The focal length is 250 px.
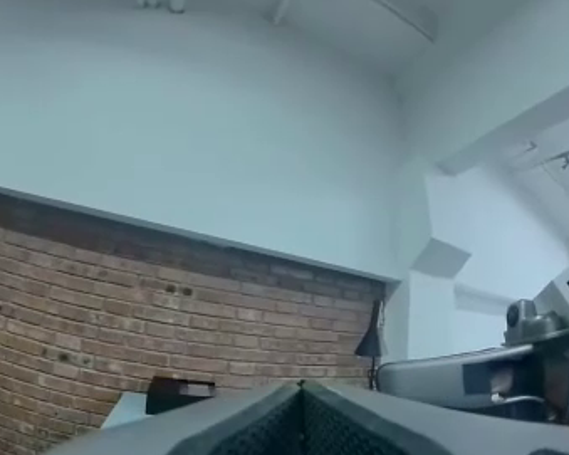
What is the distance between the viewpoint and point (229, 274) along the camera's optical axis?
1100 millimetres

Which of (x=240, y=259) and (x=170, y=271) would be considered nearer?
(x=170, y=271)

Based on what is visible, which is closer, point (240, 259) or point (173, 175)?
point (173, 175)

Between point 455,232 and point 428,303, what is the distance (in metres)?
0.43

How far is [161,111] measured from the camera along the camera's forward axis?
3.508 ft

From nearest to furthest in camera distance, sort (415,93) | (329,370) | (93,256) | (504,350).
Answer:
(504,350), (93,256), (329,370), (415,93)

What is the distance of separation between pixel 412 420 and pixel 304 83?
1.69 m

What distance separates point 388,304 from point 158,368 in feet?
3.96

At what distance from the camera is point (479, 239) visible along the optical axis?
1.72 meters

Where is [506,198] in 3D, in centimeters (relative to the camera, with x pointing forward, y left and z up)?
(219.9, -237.0, 37.6)

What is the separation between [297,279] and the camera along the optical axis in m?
1.22

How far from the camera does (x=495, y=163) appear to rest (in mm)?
2298

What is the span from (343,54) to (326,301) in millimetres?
1790

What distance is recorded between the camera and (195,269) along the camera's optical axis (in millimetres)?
1053

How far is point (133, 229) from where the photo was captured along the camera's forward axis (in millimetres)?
1005

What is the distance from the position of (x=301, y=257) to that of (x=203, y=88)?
38.05 inches

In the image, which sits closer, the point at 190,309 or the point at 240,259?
the point at 190,309

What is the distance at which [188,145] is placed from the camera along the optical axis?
1068mm

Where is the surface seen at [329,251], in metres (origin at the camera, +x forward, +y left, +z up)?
(1.172, -0.213, -0.109)

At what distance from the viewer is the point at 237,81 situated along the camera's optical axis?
4.194 feet

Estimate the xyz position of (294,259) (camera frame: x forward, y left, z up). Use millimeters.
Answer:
(1139, -45, -144)

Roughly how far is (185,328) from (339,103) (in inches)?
59.98

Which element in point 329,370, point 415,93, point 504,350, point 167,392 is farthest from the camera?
point 415,93
